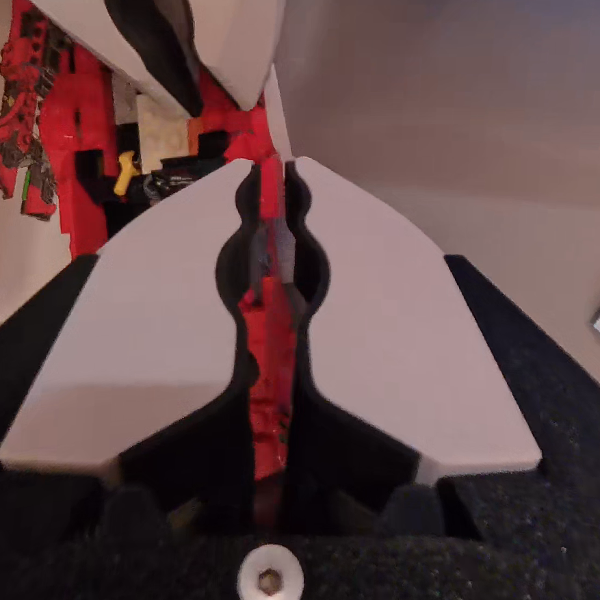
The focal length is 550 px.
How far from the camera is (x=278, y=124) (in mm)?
145

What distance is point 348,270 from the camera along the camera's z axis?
0.092 meters

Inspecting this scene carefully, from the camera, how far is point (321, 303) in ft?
0.282

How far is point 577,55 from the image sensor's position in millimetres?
139

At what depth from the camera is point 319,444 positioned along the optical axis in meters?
0.077

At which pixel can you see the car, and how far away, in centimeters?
(86,113), 15.3 centimeters

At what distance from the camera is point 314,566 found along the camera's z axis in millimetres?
56

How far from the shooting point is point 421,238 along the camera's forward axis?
0.099m
